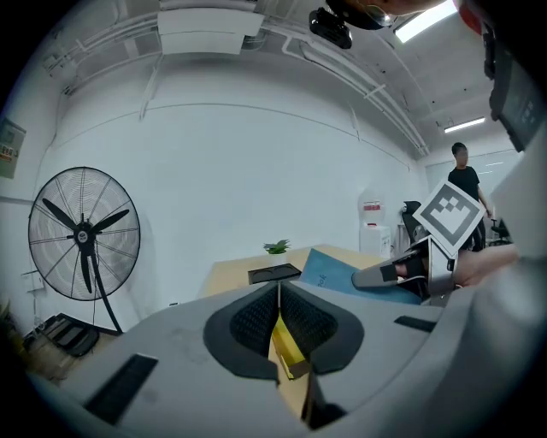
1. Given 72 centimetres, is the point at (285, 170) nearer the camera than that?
No
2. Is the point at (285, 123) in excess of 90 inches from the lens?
No
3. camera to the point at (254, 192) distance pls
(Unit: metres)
0.993 metres
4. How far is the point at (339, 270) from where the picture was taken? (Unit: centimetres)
17.6 centimetres
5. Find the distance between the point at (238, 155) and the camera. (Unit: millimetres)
950 millimetres
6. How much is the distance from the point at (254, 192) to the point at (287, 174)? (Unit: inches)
13.7 inches
